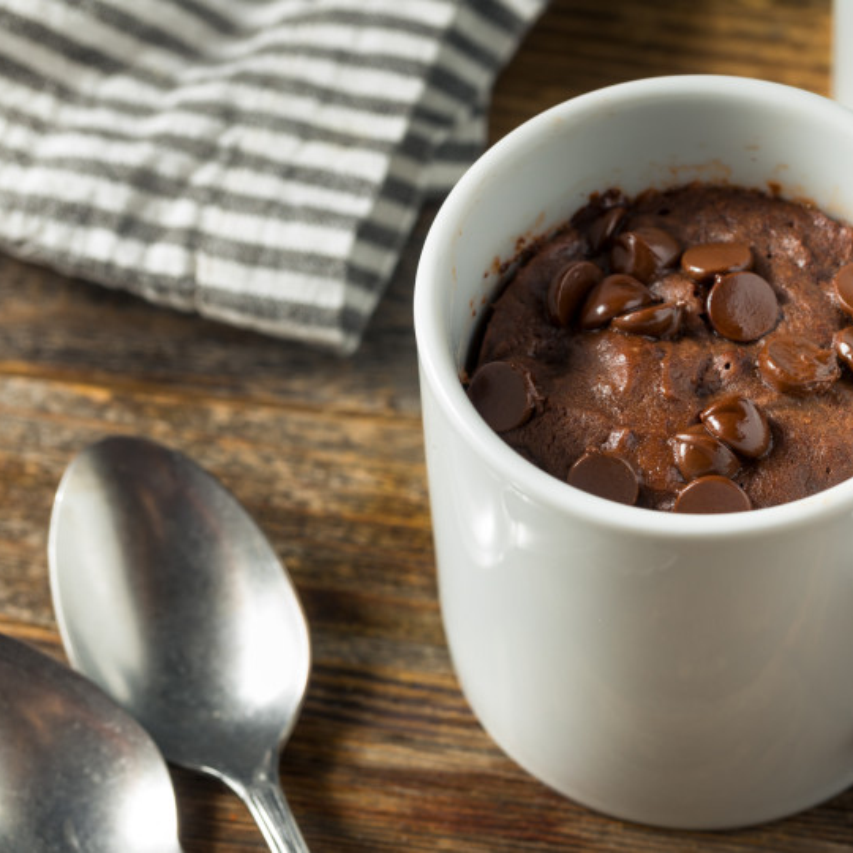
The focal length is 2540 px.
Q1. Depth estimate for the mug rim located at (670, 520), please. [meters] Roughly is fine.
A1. ~0.35 meters

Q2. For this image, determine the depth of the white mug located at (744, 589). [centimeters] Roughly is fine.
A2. ~36 centimeters

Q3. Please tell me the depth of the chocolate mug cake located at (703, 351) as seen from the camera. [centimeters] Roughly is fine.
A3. ~39 centimeters

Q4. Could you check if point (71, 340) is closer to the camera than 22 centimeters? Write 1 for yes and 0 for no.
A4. 0

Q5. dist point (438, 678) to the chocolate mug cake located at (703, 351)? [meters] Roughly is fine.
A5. ~0.08 meters

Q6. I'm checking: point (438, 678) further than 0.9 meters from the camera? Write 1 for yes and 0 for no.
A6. 0

